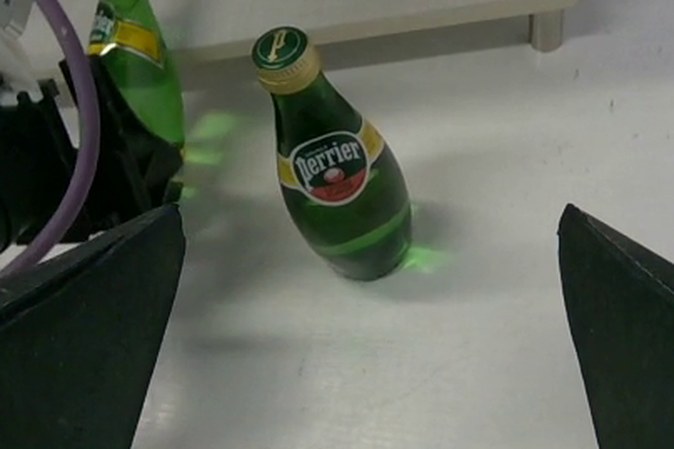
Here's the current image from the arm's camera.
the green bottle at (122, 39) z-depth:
38.9cm
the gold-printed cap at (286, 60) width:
2.6cm
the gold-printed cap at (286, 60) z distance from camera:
27.8cm
